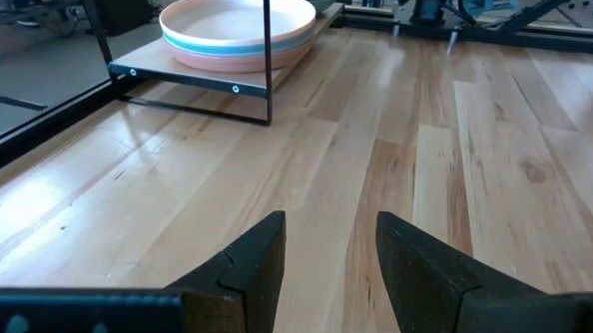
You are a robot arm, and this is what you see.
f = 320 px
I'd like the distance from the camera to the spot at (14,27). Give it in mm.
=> Around 3263 millimeters.
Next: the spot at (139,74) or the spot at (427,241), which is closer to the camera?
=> The spot at (427,241).
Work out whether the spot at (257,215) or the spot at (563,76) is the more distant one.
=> The spot at (563,76).
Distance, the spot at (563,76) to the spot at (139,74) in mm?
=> Around 610 millimeters.
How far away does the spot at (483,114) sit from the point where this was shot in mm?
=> Around 392 millimeters.
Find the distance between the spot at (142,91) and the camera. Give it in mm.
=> Around 429 millimeters.
